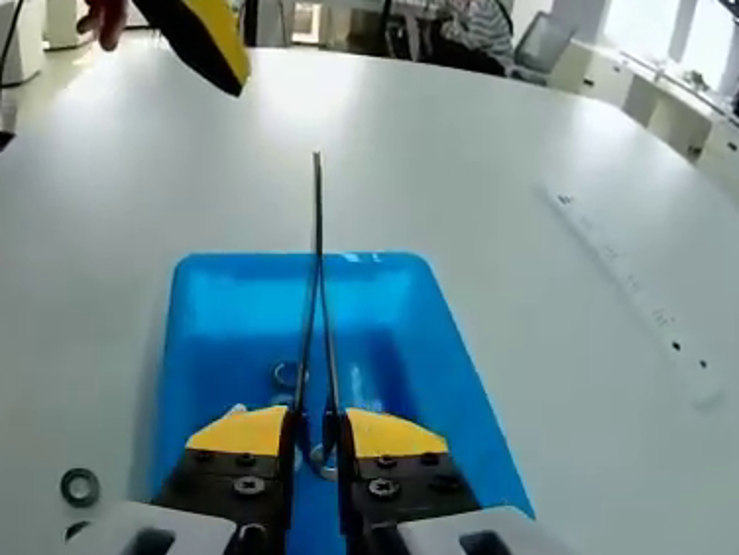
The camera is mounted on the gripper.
Compute the depth of the point at x=305, y=243 in camera coordinates.
[a] 288.8 cm [b] 28.3 cm [c] 61.3 cm [d] 133.1 cm
b
From the camera, how far is the blue container at x=417, y=335?
[a] 10.2 cm [b] 20.5 cm
b
Compared with the point at x=445, y=491, is the point at x=63, y=418 farther from the camera?
[a] Yes [b] No
a
the depth at the point at x=596, y=81?
[a] 187.3 cm [b] 277.0 cm
b
Which one is farther, camera-wise: the point at x=403, y=187 or the point at x=602, y=321?
[a] the point at x=403, y=187 [b] the point at x=602, y=321
a
